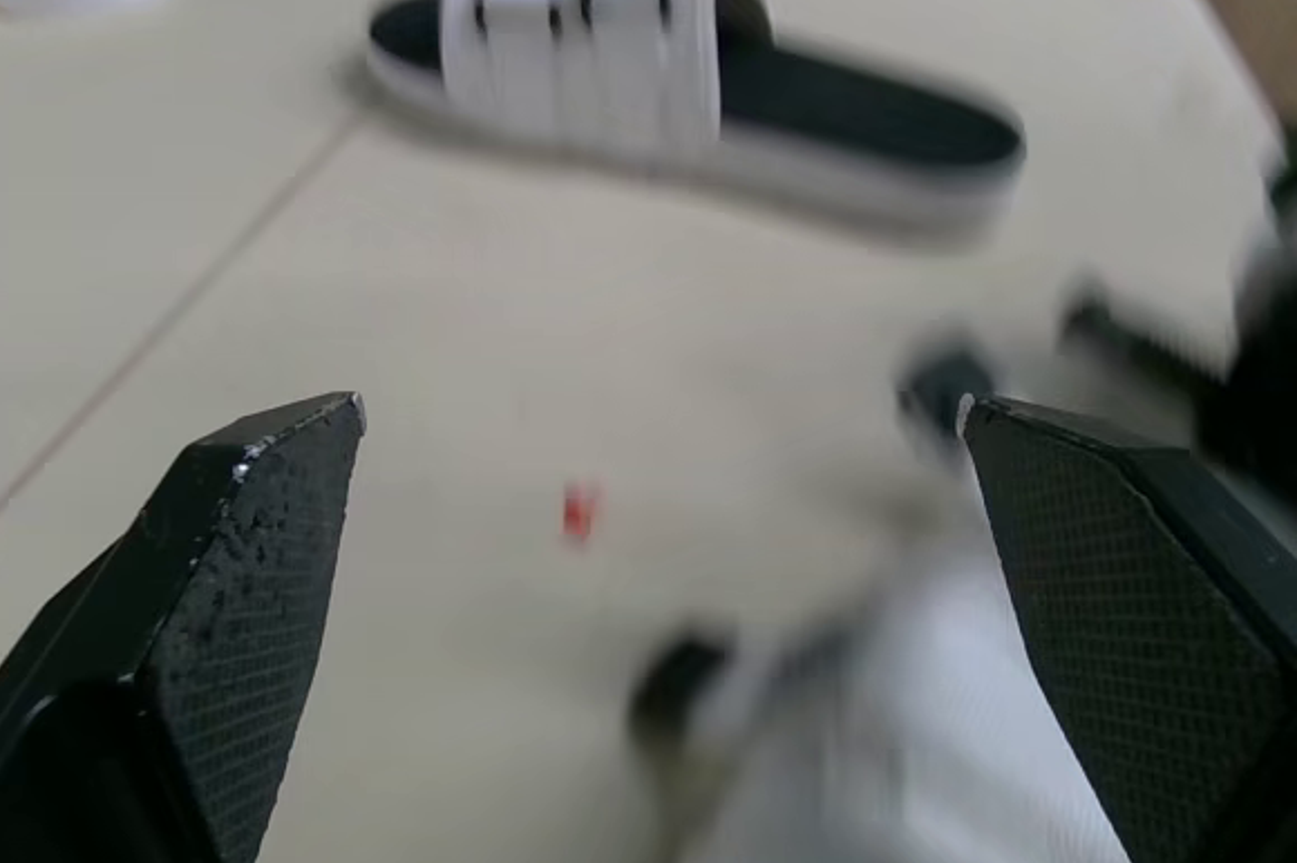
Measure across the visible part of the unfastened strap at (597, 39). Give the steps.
True span ≈ 9.7 cm
Endpoints: (441, 37), (716, 41)
Apparent span = sqrt((716 - 441)^2 + (41 - 37)^2) = 275 px
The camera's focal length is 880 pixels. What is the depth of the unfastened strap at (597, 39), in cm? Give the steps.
Distance = focal length * true span / apparent span = 880 * 9.7 / 275 = 31.0 cm
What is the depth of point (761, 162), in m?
0.316
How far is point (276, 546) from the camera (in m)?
0.075
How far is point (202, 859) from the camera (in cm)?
6.3
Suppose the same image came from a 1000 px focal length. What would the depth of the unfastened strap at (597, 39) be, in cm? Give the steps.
Distance = focal length * true span / apparent span = 1000 * 9.7 / 275 = 35.3 cm
